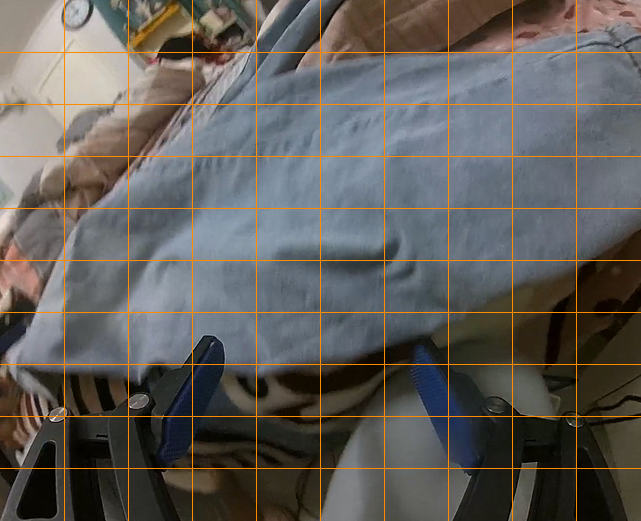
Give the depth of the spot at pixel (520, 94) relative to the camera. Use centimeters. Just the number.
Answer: 9.3
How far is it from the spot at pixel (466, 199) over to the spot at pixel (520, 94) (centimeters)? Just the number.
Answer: 5.8
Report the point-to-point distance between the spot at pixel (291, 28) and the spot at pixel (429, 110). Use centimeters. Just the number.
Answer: 13.6
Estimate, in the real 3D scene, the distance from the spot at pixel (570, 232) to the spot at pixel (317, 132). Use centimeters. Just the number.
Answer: 13.4
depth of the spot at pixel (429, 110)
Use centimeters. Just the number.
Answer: 11.9
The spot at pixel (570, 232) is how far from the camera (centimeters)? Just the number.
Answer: 7.9
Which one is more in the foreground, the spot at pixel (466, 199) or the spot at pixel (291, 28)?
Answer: spot at pixel (466, 199)
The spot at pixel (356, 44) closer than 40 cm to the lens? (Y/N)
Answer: Y
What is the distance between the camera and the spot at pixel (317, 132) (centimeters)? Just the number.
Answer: 15.8
